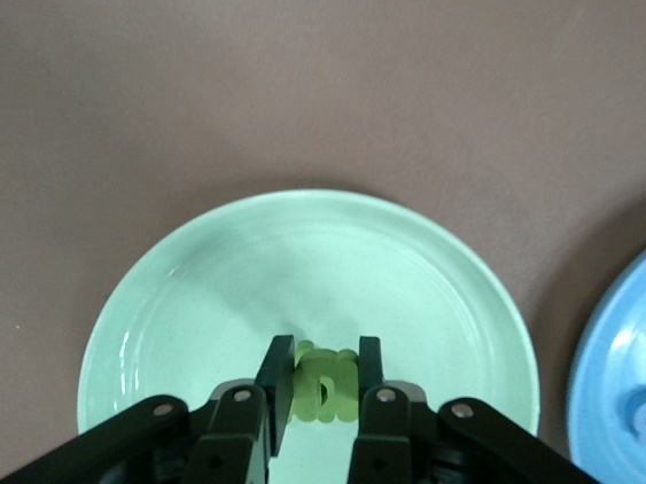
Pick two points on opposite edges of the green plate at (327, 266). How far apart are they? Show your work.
Actual span: about 17.0 cm
Opposite edges: (104, 310), (517, 311)
Span in the image = sqrt((517 - 104)^2 + (311 - 310)^2) = 413 px
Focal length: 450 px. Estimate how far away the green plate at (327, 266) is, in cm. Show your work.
Distance = focal length * actual span / span in the image = 450 * 17.0 / 413 = 18.5 cm
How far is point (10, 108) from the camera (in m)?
0.194
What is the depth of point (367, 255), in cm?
20.4
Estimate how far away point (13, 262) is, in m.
0.203
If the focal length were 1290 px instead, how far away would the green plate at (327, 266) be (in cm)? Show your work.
Distance = focal length * actual span / span in the image = 1290 * 17.0 / 413 = 53.1 cm
